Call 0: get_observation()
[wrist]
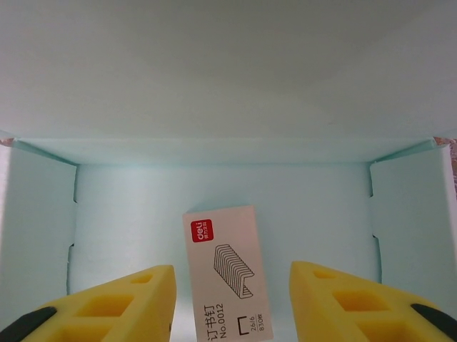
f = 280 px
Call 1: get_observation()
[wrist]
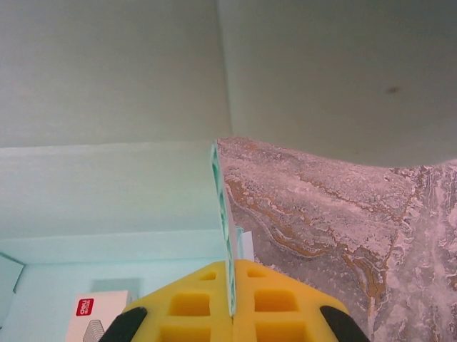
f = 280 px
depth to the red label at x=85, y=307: 15.5 centimetres
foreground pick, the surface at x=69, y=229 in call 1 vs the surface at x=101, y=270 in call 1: the surface at x=69, y=229 in call 1
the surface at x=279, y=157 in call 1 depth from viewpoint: 22.1 centimetres
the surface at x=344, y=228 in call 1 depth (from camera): 18.4 centimetres
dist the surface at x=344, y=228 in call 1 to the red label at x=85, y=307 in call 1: 16.4 centimetres
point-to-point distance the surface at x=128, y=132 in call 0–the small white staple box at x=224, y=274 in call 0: 6.6 centimetres
